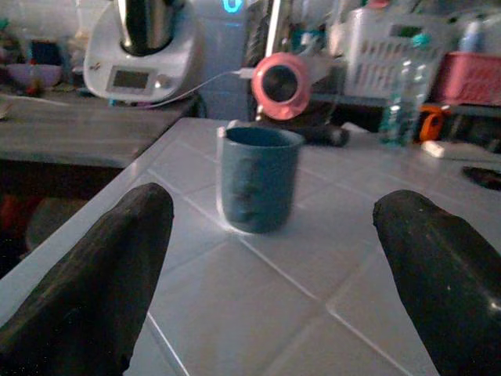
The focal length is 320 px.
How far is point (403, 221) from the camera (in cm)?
8.4
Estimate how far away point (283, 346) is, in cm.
22.3
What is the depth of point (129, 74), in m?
0.843
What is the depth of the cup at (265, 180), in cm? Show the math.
Physical size ≈ 7.2 cm
Edges: (220, 172), (294, 186)
Size in the image = √((294 − 220)² + (186 − 172)²) = 75 px
Distance = focal length × physical size / size in the image = 320 × 7.2 / 75 = 30.7 cm
